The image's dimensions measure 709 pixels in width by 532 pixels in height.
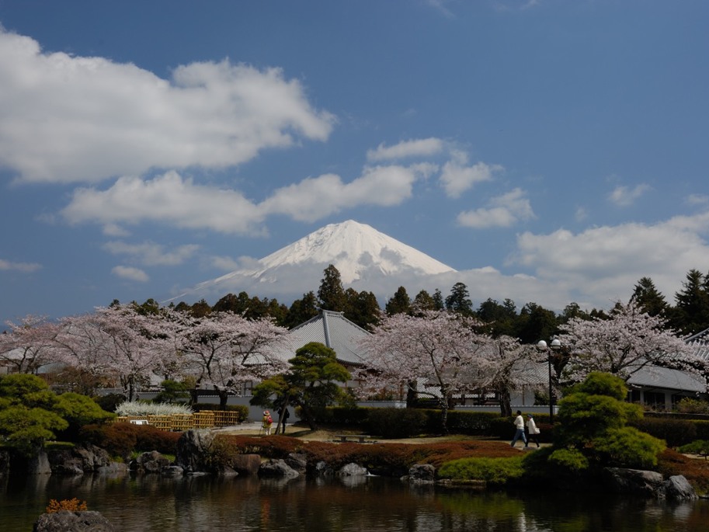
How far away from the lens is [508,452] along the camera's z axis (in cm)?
2224

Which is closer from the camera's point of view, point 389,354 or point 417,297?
point 389,354

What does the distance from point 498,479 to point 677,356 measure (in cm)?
1655

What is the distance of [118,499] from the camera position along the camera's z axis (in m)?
17.3

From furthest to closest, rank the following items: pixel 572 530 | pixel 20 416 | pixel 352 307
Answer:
pixel 352 307 → pixel 20 416 → pixel 572 530

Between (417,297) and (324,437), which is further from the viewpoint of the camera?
(417,297)

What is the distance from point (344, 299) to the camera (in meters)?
71.1

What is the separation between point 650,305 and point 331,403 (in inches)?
1648

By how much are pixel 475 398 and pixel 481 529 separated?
30.7 meters

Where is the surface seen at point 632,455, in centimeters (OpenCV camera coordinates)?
(764, 521, 1867)

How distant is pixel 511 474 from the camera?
20265mm

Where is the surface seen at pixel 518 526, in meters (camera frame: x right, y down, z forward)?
(3.36, 5.35, 13.93)

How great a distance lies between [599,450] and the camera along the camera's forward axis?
19036 mm

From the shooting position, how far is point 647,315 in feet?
110

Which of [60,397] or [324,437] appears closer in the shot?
[60,397]

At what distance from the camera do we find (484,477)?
67.5 feet

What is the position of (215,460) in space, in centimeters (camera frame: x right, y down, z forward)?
(-484, 677, 2353)

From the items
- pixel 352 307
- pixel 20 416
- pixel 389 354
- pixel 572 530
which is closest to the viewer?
pixel 572 530

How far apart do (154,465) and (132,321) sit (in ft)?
56.5

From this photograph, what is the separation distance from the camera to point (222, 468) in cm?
2352

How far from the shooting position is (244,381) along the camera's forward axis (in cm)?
4103

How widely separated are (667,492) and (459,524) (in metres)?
7.52

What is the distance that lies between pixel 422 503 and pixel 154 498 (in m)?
6.91
